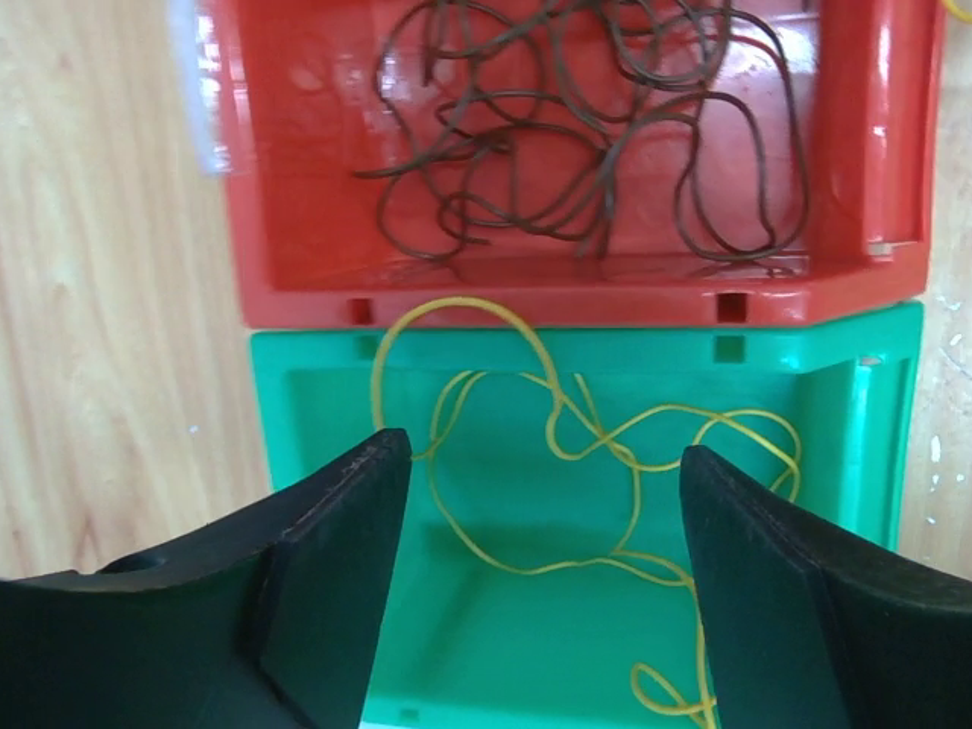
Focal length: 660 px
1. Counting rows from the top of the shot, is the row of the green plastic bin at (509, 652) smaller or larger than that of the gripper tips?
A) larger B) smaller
A
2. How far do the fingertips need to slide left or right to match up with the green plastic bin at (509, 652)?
1.1 centimetres to the left.
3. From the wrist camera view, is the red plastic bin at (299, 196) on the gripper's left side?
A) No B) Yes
B
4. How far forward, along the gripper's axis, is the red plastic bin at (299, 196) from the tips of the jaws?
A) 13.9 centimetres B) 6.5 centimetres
B
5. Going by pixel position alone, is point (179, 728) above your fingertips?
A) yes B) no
B
